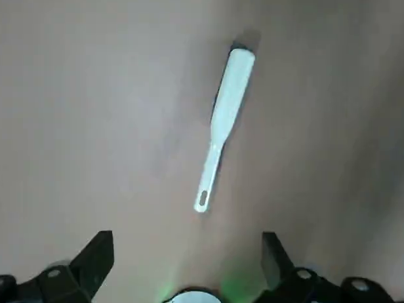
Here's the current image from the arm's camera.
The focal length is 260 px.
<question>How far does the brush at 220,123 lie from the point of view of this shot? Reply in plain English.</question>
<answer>The depth of the brush at 220,123 is 426 mm.</answer>
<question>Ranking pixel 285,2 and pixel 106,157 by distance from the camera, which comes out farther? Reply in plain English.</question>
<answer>Between pixel 285,2 and pixel 106,157, the more distant from the lens is pixel 106,157.</answer>
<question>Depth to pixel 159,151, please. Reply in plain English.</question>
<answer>From the lens, pixel 159,151 is about 493 mm away.</answer>
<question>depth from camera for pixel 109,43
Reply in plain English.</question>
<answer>In this image, the depth of pixel 109,43 is roughly 419 mm.</answer>
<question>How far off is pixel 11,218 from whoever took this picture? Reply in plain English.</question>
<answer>Along the camera's viewing axis, pixel 11,218 is 558 mm out.</answer>
